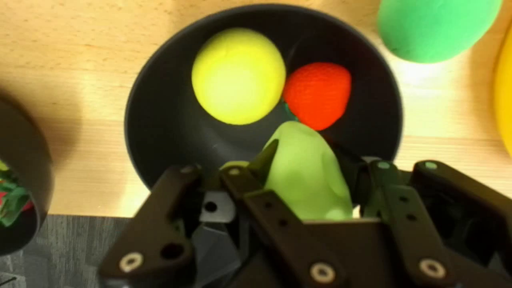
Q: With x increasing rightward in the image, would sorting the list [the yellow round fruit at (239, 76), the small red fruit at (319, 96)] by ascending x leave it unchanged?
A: yes
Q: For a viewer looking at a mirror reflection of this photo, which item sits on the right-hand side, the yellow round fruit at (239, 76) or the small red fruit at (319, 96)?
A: the yellow round fruit
